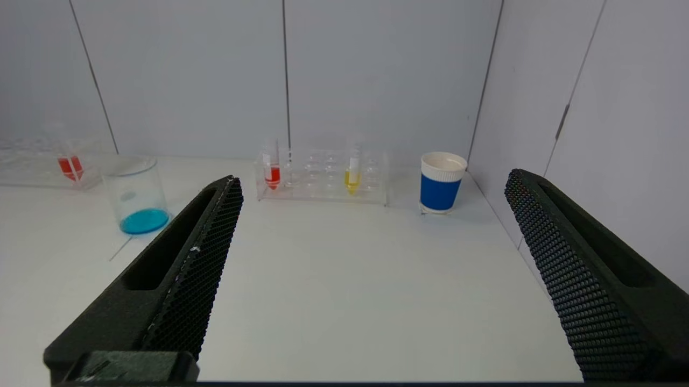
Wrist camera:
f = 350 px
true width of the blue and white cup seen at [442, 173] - 2.5 in
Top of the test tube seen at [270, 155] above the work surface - 4.0 in
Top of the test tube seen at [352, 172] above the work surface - 3.9 in
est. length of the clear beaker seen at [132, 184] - 5.0 in
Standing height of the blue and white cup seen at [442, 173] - 3.5 in
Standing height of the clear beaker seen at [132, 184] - 4.0 in
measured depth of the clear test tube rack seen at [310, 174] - 27.7 in
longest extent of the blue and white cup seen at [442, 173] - 4.3 in
